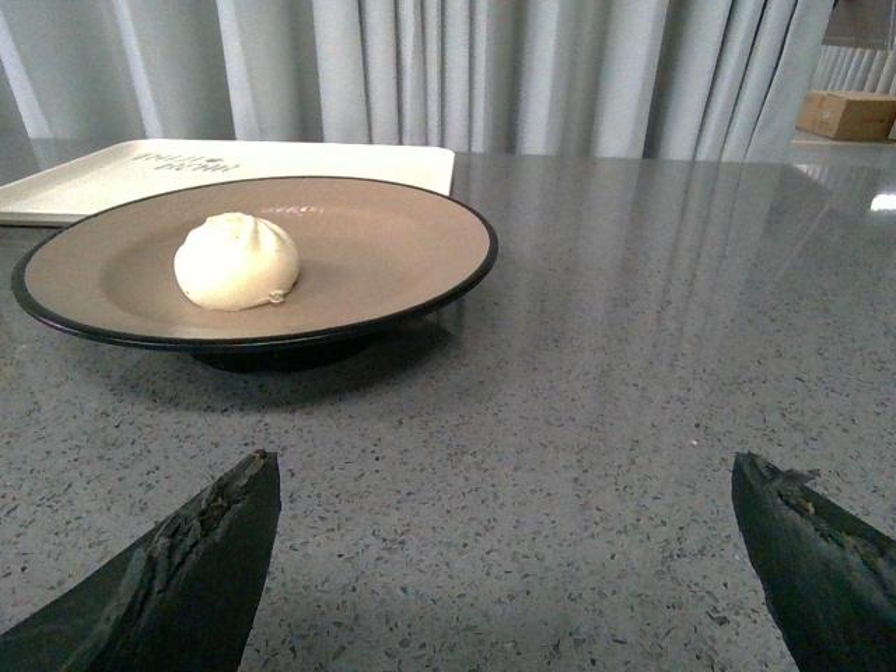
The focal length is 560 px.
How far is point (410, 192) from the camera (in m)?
0.35
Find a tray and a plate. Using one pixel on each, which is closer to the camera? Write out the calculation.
Tray: pixel (137, 168), depth ≈ 58.7 cm
Plate: pixel (389, 251), depth ≈ 32.7 cm
Comparison: 32.7 < 58.7
Closer: plate
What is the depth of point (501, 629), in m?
0.15
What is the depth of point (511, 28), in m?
0.63
